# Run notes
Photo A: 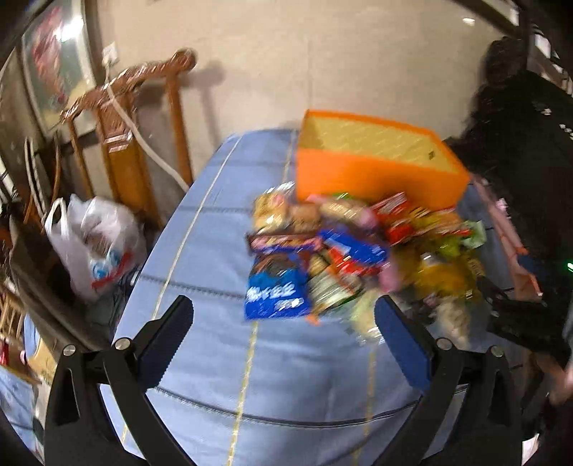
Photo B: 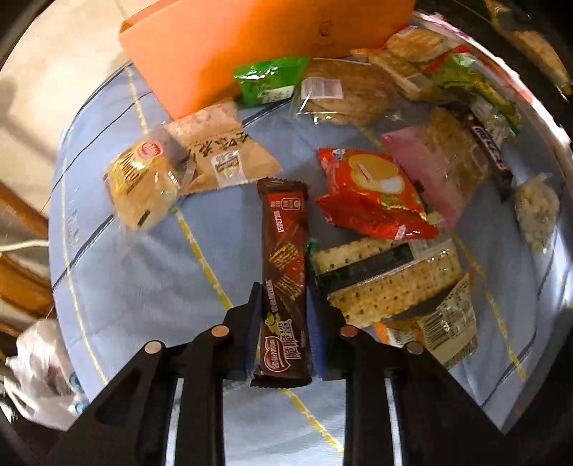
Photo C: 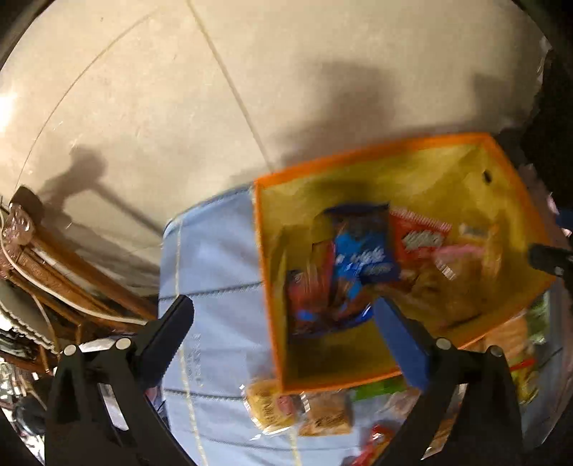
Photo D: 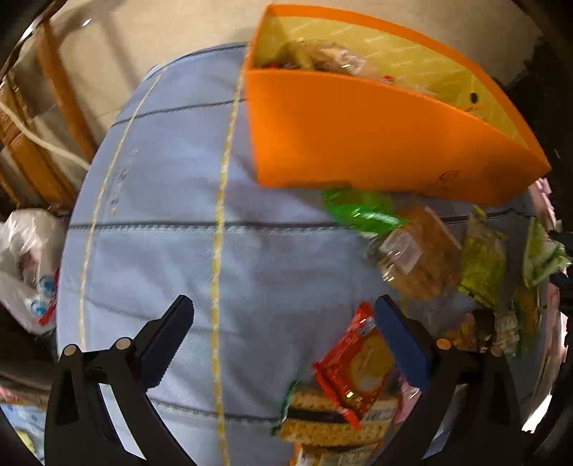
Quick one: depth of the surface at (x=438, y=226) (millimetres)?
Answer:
about 171 millimeters
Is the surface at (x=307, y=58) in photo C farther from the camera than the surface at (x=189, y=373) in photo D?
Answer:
yes
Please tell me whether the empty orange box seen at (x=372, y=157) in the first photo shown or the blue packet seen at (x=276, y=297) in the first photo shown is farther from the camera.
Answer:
the empty orange box
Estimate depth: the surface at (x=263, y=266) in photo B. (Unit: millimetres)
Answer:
about 117 millimeters
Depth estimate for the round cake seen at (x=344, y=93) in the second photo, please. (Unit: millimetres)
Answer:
about 155 millimeters
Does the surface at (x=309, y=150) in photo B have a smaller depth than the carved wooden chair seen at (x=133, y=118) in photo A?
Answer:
yes
